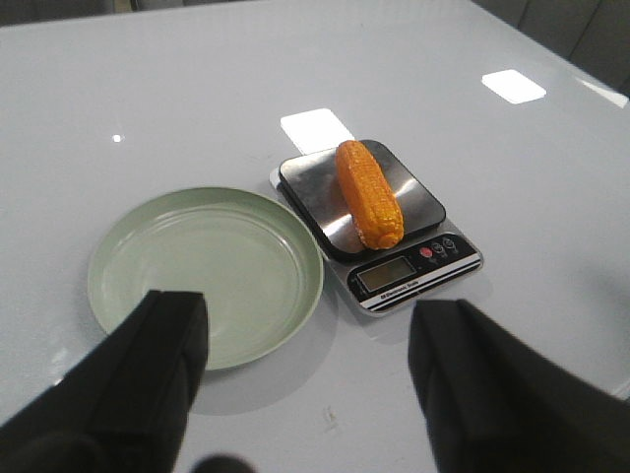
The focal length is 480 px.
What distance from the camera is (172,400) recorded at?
0.276 feet

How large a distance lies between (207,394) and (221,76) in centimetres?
46.8

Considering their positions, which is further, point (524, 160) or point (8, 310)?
point (524, 160)

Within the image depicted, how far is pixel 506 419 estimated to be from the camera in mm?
79

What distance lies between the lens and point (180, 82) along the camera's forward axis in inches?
26.32

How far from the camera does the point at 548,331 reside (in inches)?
17.73

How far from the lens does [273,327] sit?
40.5 centimetres

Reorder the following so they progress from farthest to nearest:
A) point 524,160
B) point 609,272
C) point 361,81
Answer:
point 361,81, point 524,160, point 609,272

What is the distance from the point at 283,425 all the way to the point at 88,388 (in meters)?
0.311

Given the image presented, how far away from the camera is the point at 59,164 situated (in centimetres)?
52.8

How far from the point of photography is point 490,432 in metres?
0.078

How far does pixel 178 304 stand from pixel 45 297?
0.369 m

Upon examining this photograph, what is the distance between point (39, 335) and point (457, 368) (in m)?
0.392

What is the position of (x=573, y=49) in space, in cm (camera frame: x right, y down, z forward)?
(56.1, -35.8, 106.0)

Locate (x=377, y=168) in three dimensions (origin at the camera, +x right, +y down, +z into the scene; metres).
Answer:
(0.060, -0.045, 0.468)

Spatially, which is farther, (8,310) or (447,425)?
(8,310)

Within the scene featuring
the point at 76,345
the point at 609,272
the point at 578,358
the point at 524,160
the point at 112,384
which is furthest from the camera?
the point at 524,160

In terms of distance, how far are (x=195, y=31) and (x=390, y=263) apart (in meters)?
0.536

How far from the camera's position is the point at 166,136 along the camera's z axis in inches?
22.94

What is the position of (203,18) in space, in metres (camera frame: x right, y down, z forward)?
(-0.187, -0.326, 0.807)

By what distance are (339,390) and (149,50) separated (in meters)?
0.570

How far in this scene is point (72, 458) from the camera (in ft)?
0.221

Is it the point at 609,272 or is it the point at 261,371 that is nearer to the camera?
the point at 261,371
